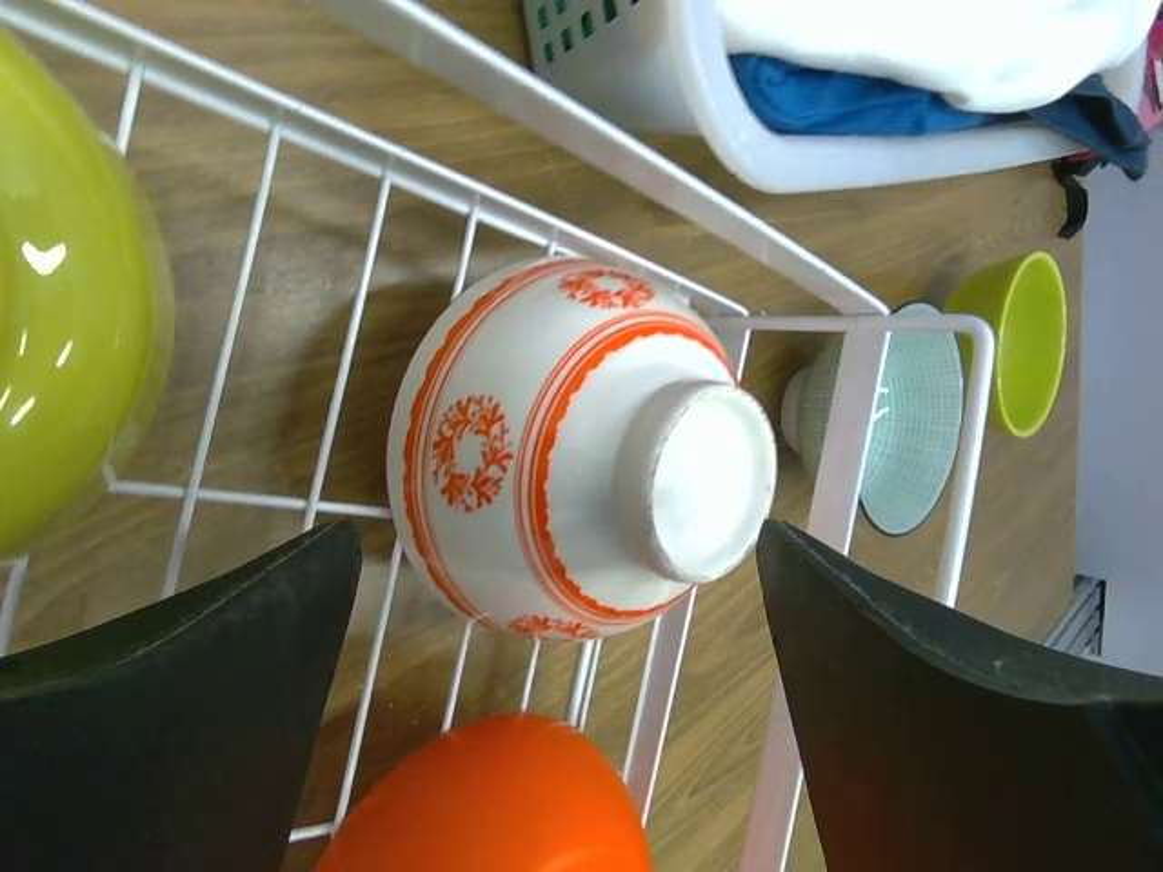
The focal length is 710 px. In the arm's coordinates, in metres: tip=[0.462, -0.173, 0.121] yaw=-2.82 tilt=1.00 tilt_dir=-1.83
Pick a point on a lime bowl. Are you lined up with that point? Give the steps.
Lime bowl: at (64, 293)
Where the gripper would land if lowered straight down: (516, 523)
Error right in the image ≈ -0.081 m
Error up in the image ≈ 0.044 m
Image right, in the arm's axes = (cos(yaw), sin(yaw)) = (cos(-2.82), sin(-2.82)) = (-0.949, -0.316)
Image up, in the arm's axes = (-sin(yaw), cos(yaw)) = (0.316, -0.949)
Move = error right · image right + error up · image up = -0.081 · (-0.949, -0.316) + 0.044 · (0.316, -0.949) = (0.091, -0.016) m
New position = tip + move = (0.462, -0.173) + (0.091, -0.016) = (0.553, -0.189) m
Distance to move = √(0.091² + (-0.016)²) = 0.092 m
Lined up (within 0.02 m)? 0.092 ≥ 0.02, so no
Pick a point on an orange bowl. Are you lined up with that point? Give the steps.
Orange bowl: at (493, 800)
Where the gripper would land if lowered straight down: (516, 523)
Error right in the image ≈ 0.004 m
Error up in the image ≈ -0.077 m
Image right, in the arm's axes = (cos(yaw), sin(yaw)) = (cos(-2.82), sin(-2.82)) = (-0.949, -0.316)
Image up, in the arm's axes = (-sin(yaw), cos(yaw)) = (0.316, -0.949)
Move = error right · image right + error up · image up = 0.004 · (-0.949, -0.316) + (-0.077) · (0.316, -0.949) = (-0.028, 0.072) m
New position = tip + move = (0.462, -0.173) + (-0.028, 0.072) = (0.434, -0.101) m
Distance to move = √((-0.028)² + 0.072²) = 0.077 m
Lined up (within 0.02 m)? 0.077 ≥ 0.02, so no
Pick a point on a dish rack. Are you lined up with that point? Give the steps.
Dish rack: at (854, 331)
Where the gripper would land if lowered straight down: (516, 523)
Error right in the image ≈ 0.112 m
Error up in the image ≈ 0.046 m
Image right, in the arm's axes = (cos(yaw), sin(yaw)) = (cos(-2.82), sin(-2.82)) = (-0.949, -0.316)
Image up, in the arm's axes = (-sin(yaw), cos(yaw)) = (0.316, -0.949)
Move = error right · image right + error up · image up = 0.112 · (-0.949, -0.316) + 0.046 · (0.316, -0.949) = (-0.092, -0.079) m
New position = tip + move = (0.462, -0.173) + (-0.092, -0.079) = (0.370, -0.252) m
Distance to move = √((-0.092)² + (-0.079)²) = 0.121 m
Lined up (within 0.02 m)? 0.121 ≥ 0.02, so no
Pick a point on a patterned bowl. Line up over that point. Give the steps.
Patterned bowl: at (573, 445)
Where the gripper would land if lowered straight down: (516, 523)
Error right in the image ≈ 0.009 m
Error up in the image ≈ 0.017 m
Image right, in the arm's axes = (cos(yaw), sin(yaw)) = (cos(-2.82), sin(-2.82)) = (-0.949, -0.316)
Image up, in the arm's axes = (-sin(yaw), cos(yaw)) = (0.316, -0.949)
Move = error right · image right + error up · image up = 0.009 · (-0.949, -0.316) + 0.017 · (0.316, -0.949) = (-0.003, -0.019) m
New position = tip + move = (0.462, -0.173) + (-0.003, -0.019) = (0.459, -0.192) m
Distance to move = √((-0.003)² + (-0.019)²) = 0.019 m
Lined up before the move (within 0.02 m)? 0.019 < 0.02, so yes
